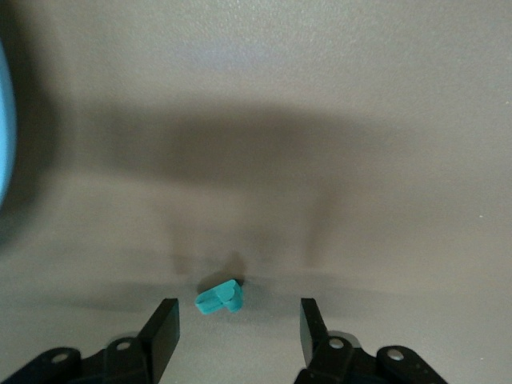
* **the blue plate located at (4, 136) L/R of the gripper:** Left
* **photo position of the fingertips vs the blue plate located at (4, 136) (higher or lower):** Lower
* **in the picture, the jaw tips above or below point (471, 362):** Above
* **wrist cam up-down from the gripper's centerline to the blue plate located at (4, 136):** Up 9 cm
